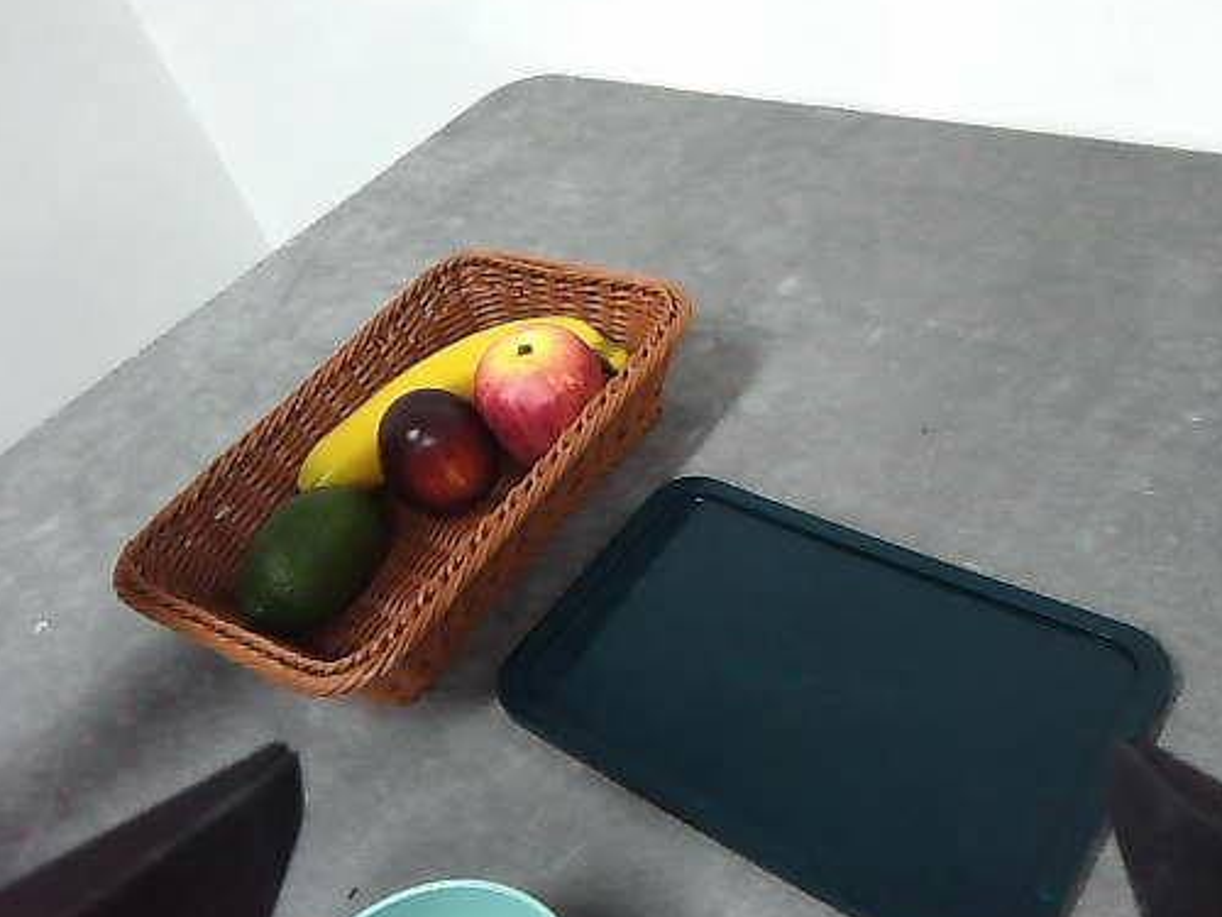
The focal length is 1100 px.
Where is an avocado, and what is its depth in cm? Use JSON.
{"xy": [314, 551], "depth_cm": 55.5}
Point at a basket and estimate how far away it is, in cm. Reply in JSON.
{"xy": [406, 656], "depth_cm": 49.2}
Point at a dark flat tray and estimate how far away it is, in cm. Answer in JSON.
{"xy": [832, 707], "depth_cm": 47.9}
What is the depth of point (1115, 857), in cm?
41.1
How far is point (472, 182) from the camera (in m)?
0.909
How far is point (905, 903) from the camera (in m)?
0.412
